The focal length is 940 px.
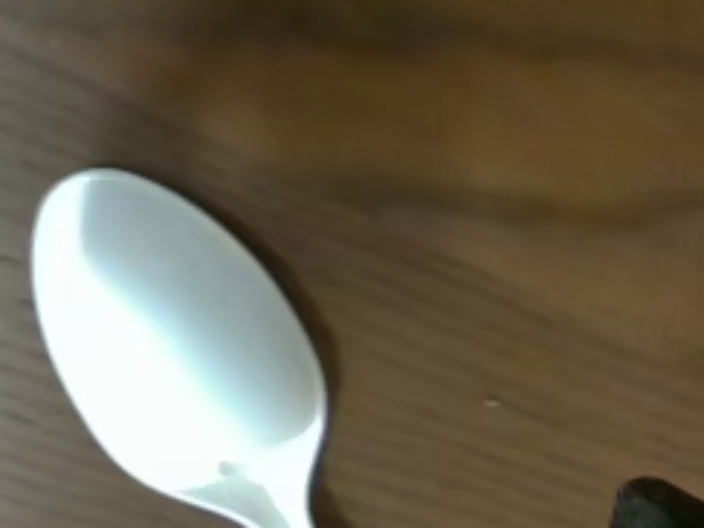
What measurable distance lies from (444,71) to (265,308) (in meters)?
0.04

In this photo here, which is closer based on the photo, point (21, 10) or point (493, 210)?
point (21, 10)

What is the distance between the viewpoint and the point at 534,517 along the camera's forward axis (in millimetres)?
173

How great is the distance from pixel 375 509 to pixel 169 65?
0.09 meters

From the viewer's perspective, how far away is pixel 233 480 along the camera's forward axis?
0.523ft

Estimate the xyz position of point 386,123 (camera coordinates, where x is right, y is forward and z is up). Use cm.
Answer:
(0.4, 13.4, 2.0)

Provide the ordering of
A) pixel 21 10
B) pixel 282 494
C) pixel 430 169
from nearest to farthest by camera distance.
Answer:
pixel 21 10, pixel 430 169, pixel 282 494

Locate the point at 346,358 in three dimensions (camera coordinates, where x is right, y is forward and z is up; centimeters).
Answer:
(-0.2, 15.2, -1.5)

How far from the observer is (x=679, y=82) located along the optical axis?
5.42 inches

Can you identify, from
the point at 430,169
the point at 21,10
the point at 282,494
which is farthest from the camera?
the point at 282,494

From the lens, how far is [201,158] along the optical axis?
0.13m

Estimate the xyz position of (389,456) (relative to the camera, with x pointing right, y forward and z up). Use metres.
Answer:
(0.005, 0.163, -0.032)

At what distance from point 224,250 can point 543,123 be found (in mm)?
49

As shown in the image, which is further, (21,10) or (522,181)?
(522,181)

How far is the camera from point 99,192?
132 millimetres

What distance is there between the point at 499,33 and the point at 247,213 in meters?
0.04

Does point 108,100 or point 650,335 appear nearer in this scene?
point 108,100

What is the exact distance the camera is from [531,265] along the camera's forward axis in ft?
0.49

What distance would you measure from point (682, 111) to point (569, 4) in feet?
0.08

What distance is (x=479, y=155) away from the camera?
138mm

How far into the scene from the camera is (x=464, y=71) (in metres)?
0.13

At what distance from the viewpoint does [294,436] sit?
156 mm
